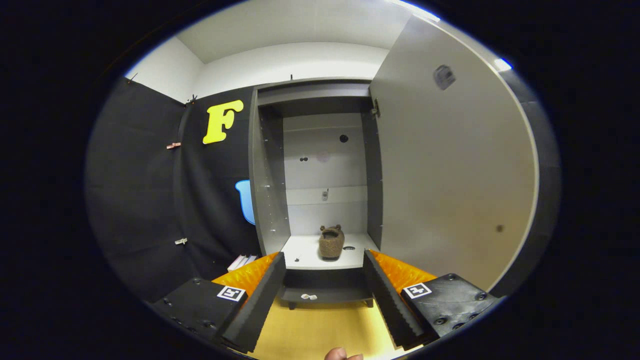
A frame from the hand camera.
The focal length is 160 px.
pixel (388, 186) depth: 41 centimetres
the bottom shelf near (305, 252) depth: 53 centimetres
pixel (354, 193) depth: 69 centimetres
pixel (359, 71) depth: 82 centimetres
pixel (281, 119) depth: 64 centimetres
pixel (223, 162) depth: 73 centimetres
